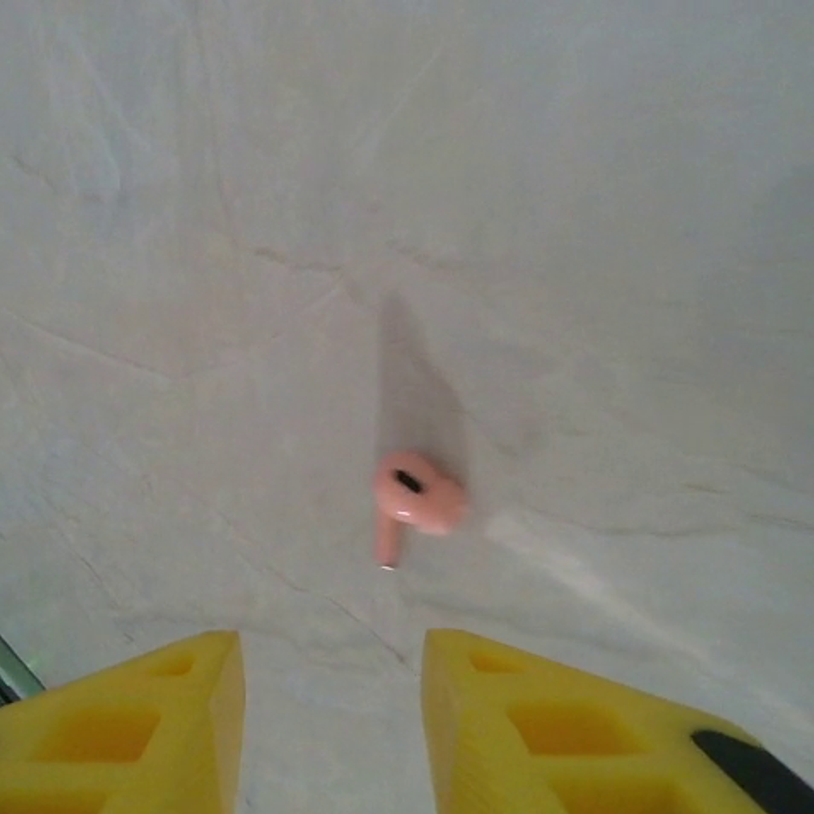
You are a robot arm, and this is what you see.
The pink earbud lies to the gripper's right.
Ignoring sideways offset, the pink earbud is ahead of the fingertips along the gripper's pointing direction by 2.5 inches.
